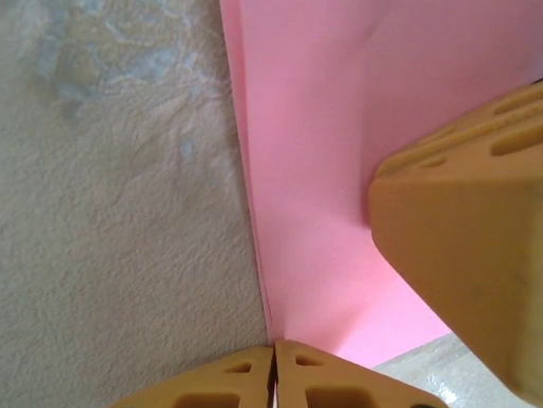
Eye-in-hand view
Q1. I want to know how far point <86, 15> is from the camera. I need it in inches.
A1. About 2.1 inches

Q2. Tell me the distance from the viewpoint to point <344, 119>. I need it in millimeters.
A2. About 74 millimeters

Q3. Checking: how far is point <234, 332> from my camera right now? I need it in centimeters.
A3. About 8.5 centimeters

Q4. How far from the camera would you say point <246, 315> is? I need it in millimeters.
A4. About 84 millimeters

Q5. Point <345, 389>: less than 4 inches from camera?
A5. Yes

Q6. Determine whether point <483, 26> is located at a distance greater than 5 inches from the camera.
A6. No

